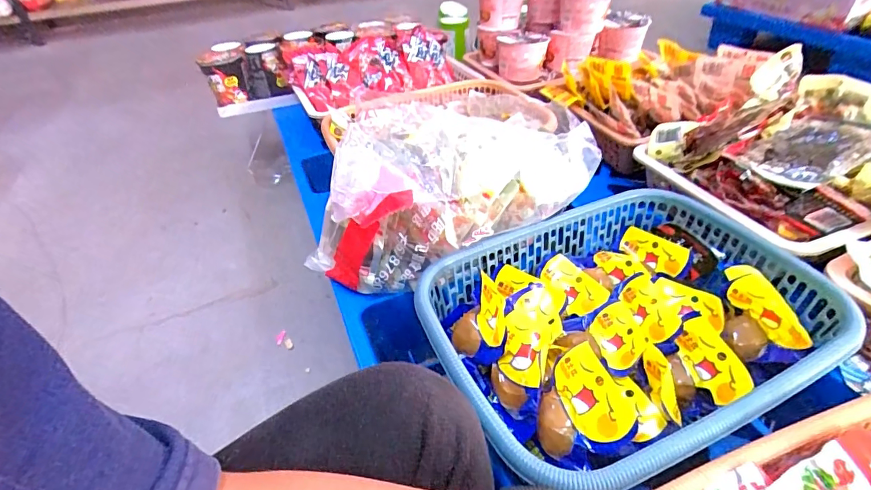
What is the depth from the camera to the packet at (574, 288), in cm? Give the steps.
Edges: (543, 264), (597, 308)
Real size parallel to the image plane ≈ 7.5 cm
Size in pixels = sqrt((597 - 543)^2 + (308 - 264)^2) = 70 px
Focal length ≈ 440 px
Distance from the camera = focal length * real size / size in pixels = 440 * 7.5 / 70 = 47.1 cm
